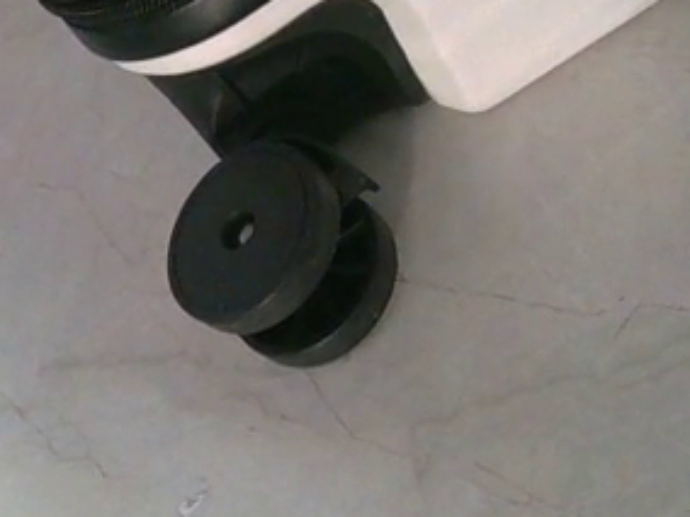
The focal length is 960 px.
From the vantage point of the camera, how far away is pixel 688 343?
0.246 metres

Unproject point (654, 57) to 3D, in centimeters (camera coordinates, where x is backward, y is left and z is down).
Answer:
(-29.7, -9.3, -6.1)

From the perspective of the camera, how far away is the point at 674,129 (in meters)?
0.280

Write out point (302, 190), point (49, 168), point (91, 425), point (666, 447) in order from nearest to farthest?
point (666, 447)
point (302, 190)
point (91, 425)
point (49, 168)

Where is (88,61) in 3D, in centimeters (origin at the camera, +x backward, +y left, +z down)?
(-44.4, 12.3, -9.4)

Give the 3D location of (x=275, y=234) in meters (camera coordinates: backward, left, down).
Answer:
(-0.265, 0.020, -0.007)

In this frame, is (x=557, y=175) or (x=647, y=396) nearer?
(x=647, y=396)

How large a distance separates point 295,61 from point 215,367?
0.101 meters

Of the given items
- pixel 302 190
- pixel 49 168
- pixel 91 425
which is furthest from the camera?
pixel 49 168

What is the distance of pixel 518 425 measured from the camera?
253 millimetres

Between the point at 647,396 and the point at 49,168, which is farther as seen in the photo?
the point at 49,168

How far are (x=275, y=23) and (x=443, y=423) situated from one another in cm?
11.7

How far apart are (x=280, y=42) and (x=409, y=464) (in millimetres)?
127

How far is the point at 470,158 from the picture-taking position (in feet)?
1.007

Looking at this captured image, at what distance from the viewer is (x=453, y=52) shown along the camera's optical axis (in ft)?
0.935

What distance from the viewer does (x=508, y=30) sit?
0.940 ft

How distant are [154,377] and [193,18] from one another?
129 millimetres

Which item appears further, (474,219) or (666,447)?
(474,219)

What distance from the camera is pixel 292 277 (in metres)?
0.258

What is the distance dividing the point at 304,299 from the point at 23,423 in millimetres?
135

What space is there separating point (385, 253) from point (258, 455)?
0.071m

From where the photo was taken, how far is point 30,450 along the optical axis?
325 mm

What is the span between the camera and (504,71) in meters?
0.300
